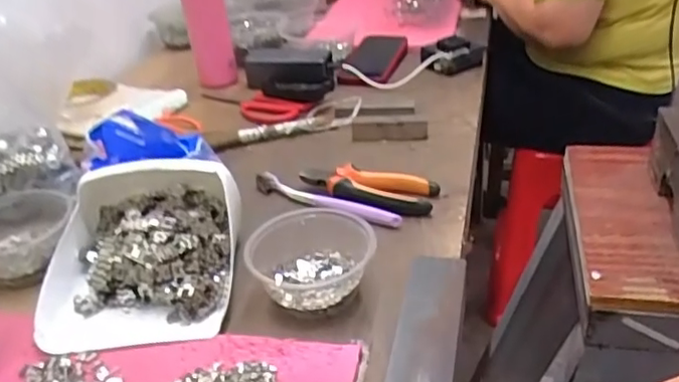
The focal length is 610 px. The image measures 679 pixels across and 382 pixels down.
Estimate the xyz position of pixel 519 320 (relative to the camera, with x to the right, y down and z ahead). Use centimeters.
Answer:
(27.9, 20.0, 92.6)

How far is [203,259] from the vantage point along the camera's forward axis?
1.717ft

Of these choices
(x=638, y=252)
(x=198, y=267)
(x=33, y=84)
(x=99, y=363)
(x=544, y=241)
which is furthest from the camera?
(x=544, y=241)

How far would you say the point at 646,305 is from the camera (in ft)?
1.779

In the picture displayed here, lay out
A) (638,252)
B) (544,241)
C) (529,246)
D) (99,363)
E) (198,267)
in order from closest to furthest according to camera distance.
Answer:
(99,363)
(198,267)
(638,252)
(544,241)
(529,246)

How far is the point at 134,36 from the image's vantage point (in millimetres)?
1081

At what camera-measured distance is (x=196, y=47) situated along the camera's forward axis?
0.966 metres

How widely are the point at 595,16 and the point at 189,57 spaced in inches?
28.14

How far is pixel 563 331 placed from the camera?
93.9 cm

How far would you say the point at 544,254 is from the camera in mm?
835

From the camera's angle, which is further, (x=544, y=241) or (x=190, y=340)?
(x=544, y=241)

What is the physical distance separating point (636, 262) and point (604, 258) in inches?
1.17

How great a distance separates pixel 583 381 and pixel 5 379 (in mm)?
510

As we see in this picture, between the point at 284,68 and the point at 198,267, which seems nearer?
the point at 198,267

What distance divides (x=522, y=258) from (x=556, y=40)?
0.511m

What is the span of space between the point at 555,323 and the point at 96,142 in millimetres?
704

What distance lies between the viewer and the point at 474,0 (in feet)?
4.266

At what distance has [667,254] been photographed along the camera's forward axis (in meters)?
0.583

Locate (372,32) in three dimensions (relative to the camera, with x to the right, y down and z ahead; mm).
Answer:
(61, -290, 1106)

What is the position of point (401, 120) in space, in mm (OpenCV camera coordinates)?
(80, -91, 775)

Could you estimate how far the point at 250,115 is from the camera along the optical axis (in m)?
0.855

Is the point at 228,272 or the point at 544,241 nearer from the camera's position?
the point at 228,272

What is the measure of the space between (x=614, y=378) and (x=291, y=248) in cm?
34.4
